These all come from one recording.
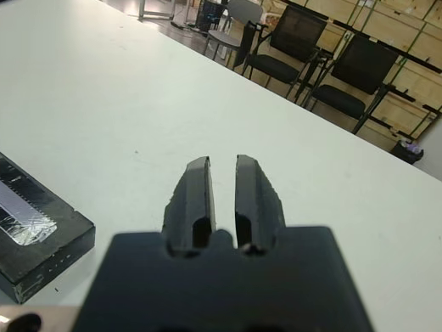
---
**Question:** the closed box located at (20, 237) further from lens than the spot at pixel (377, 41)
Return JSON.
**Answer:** {"answer": false}

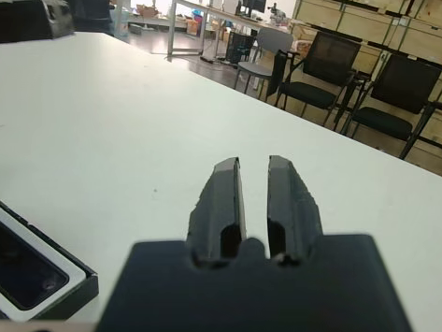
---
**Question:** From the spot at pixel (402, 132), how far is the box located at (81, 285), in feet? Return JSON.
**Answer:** {"answer_ft": 7.6}

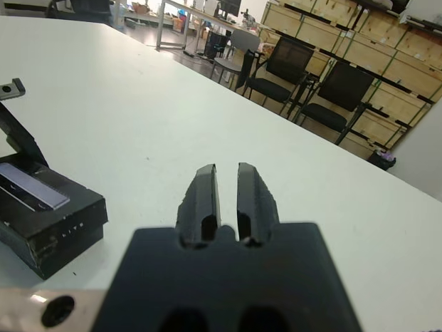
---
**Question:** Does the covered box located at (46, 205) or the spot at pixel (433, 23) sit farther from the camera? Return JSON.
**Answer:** {"answer": "spot at pixel (433, 23)"}

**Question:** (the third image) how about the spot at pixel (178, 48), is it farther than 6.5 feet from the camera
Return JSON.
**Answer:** {"answer": true}

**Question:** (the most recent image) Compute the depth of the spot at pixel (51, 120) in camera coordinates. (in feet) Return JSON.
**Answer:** {"answer_ft": 1.0}

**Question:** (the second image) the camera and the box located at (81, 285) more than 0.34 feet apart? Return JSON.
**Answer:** {"answer": true}

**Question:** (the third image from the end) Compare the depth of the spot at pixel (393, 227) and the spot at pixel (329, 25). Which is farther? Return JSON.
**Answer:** {"answer": "spot at pixel (329, 25)"}

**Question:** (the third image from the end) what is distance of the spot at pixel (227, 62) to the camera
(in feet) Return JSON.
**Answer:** {"answer_ft": 8.8}

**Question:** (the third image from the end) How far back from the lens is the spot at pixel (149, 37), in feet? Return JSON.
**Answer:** {"answer_ft": 2.1}

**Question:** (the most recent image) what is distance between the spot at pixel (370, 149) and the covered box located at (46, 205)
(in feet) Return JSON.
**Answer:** {"answer_ft": 9.0}

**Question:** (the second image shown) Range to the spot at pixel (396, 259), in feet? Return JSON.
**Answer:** {"answer_ft": 0.9}

